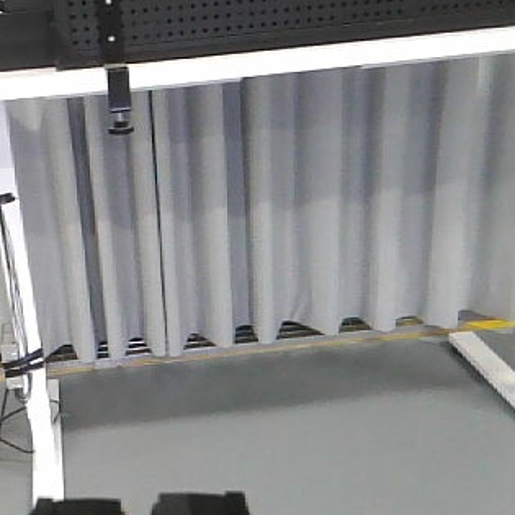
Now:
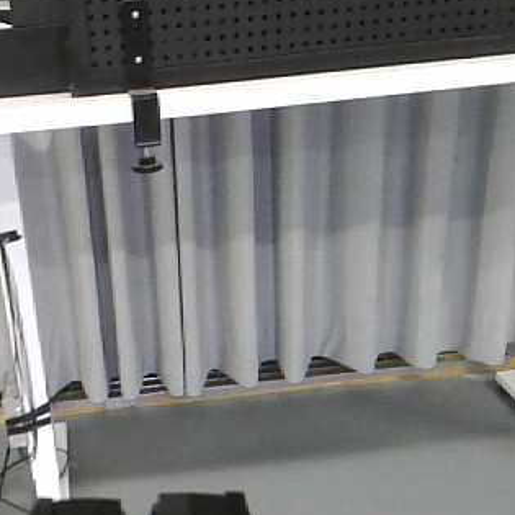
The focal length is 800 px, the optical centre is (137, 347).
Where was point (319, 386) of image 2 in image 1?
[289, 348]
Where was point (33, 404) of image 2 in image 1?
[28, 350]
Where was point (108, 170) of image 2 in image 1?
[94, 146]
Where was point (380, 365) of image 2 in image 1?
[344, 329]
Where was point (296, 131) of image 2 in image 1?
[263, 111]
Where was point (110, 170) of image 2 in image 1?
[96, 147]
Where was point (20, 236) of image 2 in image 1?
[15, 200]
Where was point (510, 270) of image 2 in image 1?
[461, 240]
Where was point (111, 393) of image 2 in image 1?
[100, 354]
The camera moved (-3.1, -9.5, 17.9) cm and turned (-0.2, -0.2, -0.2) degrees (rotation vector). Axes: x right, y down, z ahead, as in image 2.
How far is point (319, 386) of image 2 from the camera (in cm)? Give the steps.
In image 1: (289, 348)
Lens distortion: small
Without the rotation = (289, 348) rotated by (0.2, 0.2, 0.2) degrees = (292, 346)
Disparity in y = 346 − 386 = -40 px
Pixels from centre = 346 − 347 = -1 px
Depth = (focal length × move down − pixels from centre × move ahead) / disparity = (800 × (-9.5) − (-1) × 17.9) / (-40) = (-7600 − (-17.9)) / (-40) = -7582.1 / (-40) = 189.6 cm
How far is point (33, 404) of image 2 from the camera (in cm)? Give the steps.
In image 1: (28, 350)
Lens distortion: small
Without the rotation = (28, 350) rotated by (0.2, 0.2, 0.2) degrees = (31, 347)
Disparity in y = 347 − 404 = -57 px
Pixels from centre = 347 − 347 = 0 px
Depth = (focal length × move down − pixels from centre × move ahead) / disparity = (800 × (-9.5) − 0 × 17.9) / (-57) = (-7600 − 0) / (-57) = -7600 / (-57) = 133.3 cm
